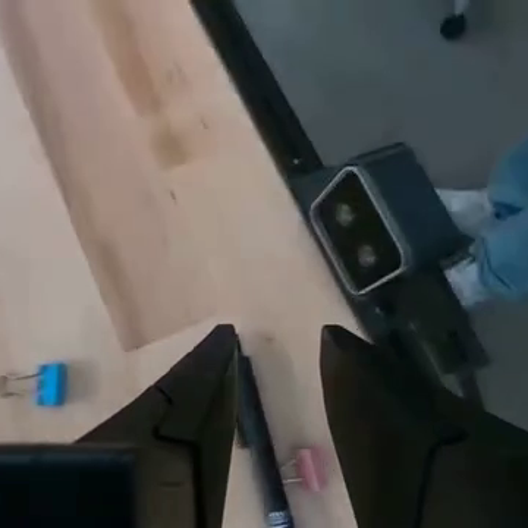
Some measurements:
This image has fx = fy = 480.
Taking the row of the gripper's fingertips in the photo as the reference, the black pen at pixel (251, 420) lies below it.
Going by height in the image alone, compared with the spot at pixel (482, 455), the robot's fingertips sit higher.
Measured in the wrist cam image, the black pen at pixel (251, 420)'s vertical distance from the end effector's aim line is 6.1 centimetres down.
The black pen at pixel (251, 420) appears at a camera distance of 18.1 centimetres.
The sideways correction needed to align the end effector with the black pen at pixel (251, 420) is 0.7 centimetres to the left.
